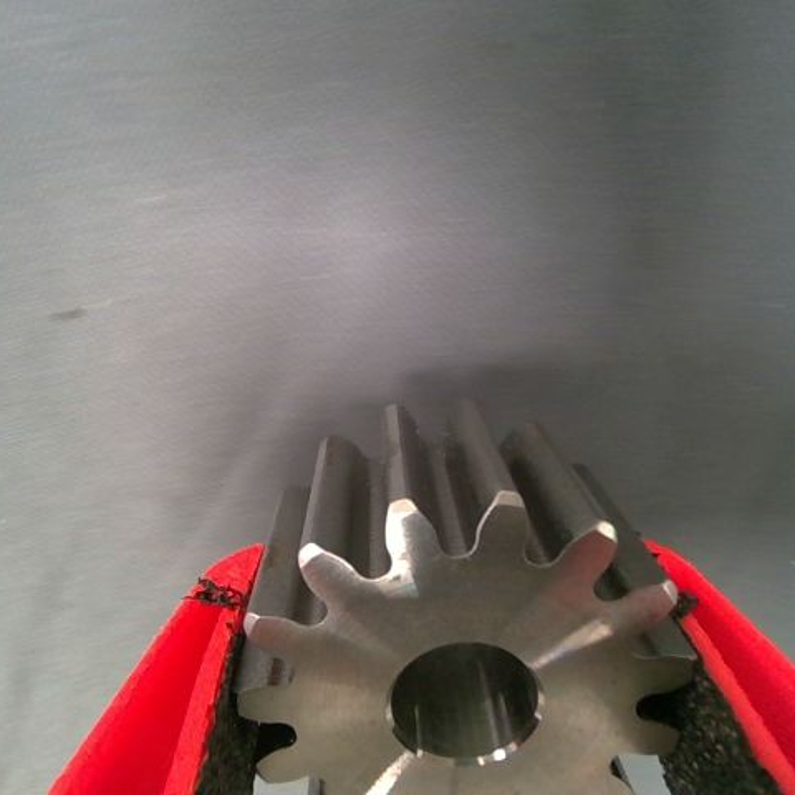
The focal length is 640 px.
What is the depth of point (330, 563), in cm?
6.6
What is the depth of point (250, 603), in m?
0.070
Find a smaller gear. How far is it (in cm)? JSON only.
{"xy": [462, 664], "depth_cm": 7.8}
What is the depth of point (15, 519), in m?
0.110
